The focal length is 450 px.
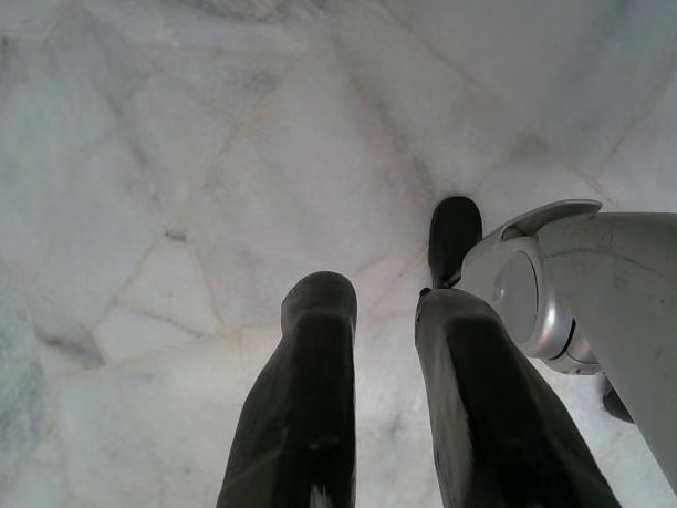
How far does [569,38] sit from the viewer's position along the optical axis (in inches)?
22.46

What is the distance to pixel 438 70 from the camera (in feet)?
1.933

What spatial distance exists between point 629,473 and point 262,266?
59.8 centimetres

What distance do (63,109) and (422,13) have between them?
0.526 meters

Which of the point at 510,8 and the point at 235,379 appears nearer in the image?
the point at 510,8

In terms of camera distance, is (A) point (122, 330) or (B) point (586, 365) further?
(A) point (122, 330)

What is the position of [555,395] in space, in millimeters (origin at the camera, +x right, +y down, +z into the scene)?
(36, 23, 72)

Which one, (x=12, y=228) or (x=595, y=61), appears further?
(x=12, y=228)

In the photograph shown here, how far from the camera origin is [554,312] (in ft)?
0.808

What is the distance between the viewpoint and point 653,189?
579 mm

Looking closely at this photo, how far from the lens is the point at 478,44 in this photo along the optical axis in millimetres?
581

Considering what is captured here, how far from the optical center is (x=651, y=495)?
61.9 centimetres

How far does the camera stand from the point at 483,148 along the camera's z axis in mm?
594

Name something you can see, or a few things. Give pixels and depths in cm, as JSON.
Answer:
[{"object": "floor", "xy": [154, 153], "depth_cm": 64.0}]

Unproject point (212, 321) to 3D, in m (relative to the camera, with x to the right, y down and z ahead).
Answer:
(-0.184, 0.099, 0.655)

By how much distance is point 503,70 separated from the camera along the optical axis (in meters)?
0.581

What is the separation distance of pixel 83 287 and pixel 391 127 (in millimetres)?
510

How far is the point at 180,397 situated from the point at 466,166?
53.5cm
